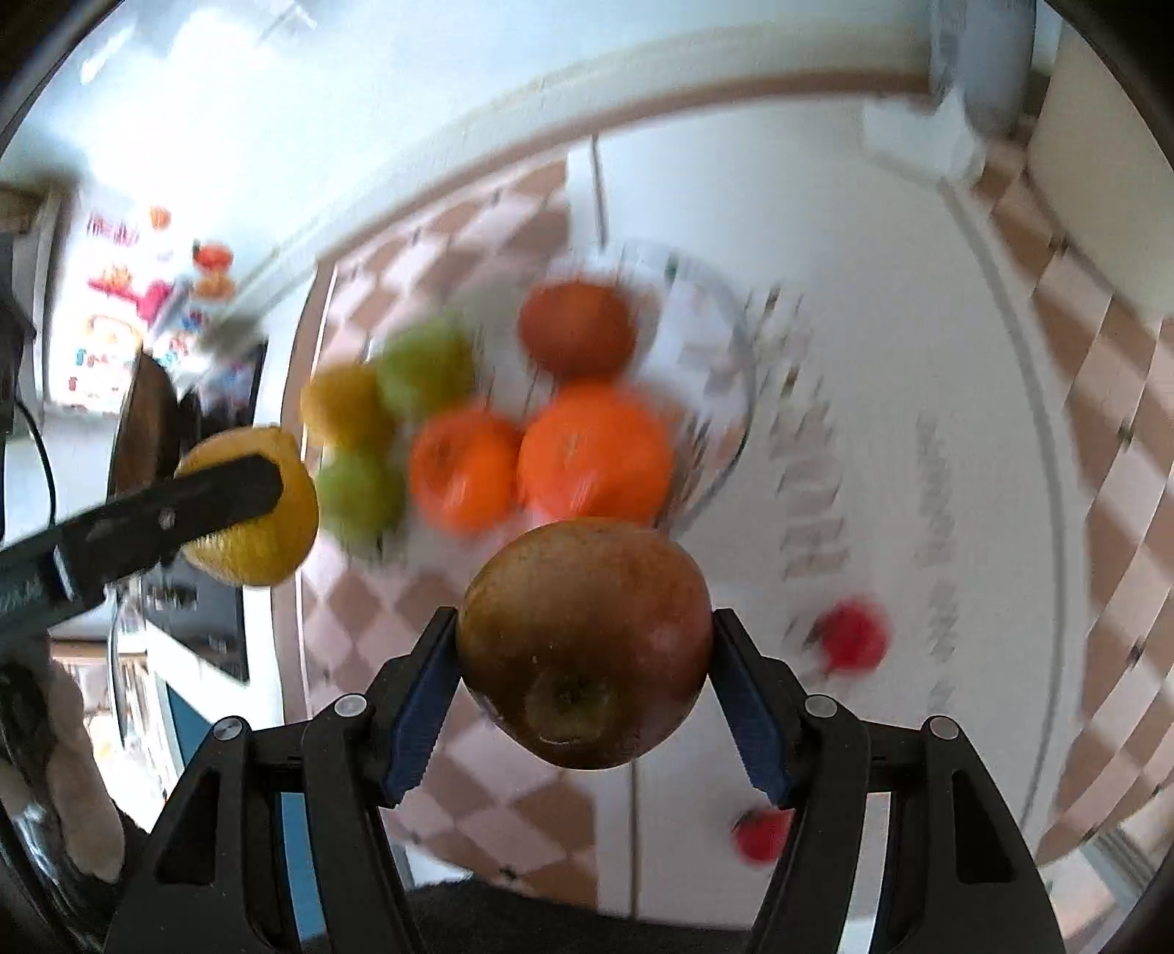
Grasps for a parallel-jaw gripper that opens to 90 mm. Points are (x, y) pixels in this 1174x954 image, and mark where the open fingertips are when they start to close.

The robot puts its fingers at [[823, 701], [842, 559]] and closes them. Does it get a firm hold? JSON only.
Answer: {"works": true}

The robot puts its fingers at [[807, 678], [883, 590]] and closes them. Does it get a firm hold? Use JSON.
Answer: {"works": true}

